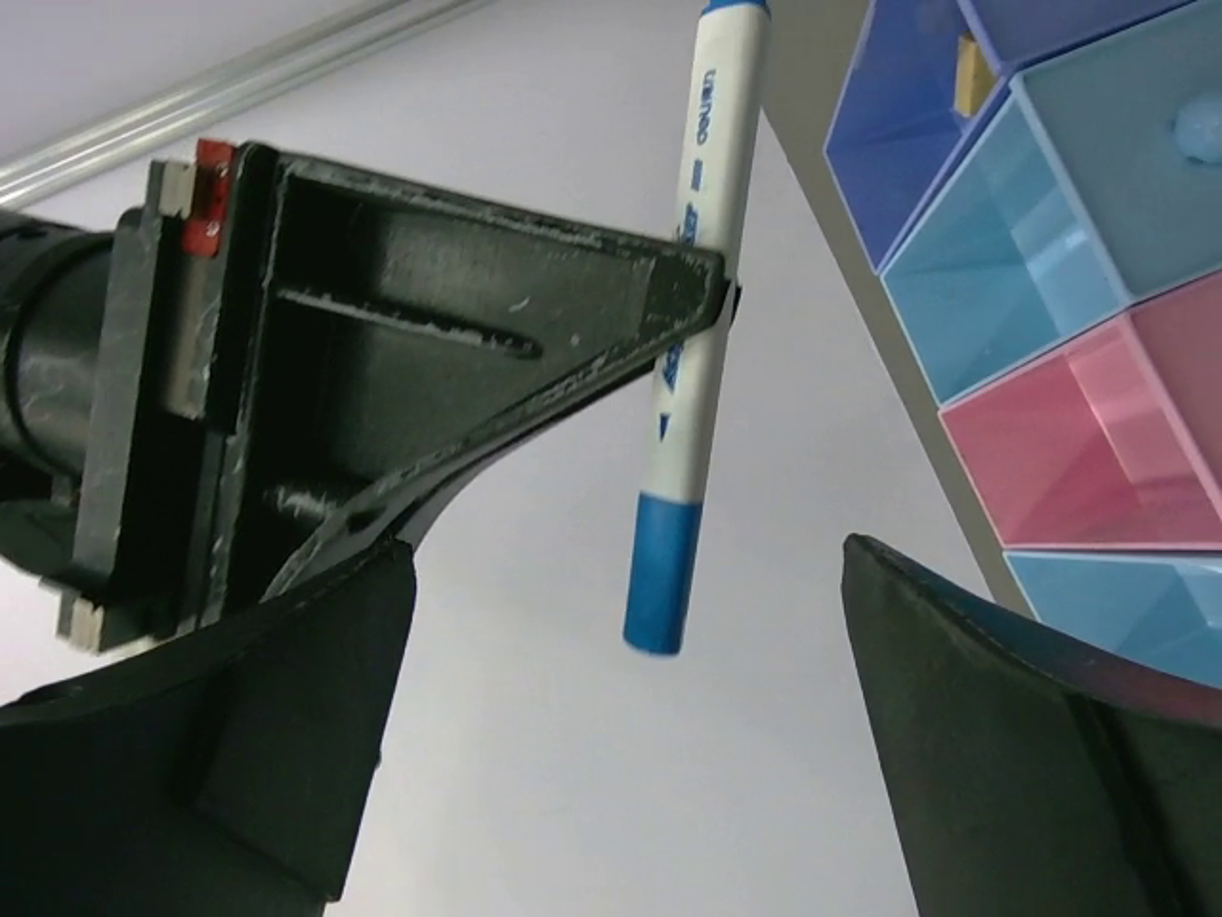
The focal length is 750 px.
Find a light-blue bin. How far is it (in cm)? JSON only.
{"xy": [1007, 228], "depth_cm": 35.9}
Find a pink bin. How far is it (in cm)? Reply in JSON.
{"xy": [1093, 447], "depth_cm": 36.0}
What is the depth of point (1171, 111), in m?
0.207
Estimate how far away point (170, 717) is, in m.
0.071
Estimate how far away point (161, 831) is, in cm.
7.1
